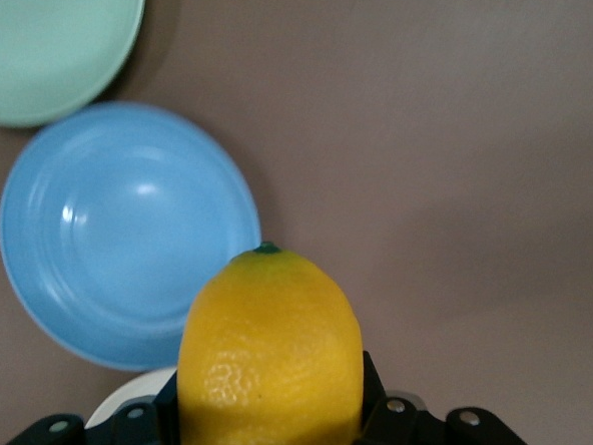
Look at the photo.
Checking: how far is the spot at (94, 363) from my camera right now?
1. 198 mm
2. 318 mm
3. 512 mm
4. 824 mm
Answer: 2
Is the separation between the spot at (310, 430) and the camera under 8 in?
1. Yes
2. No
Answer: 1
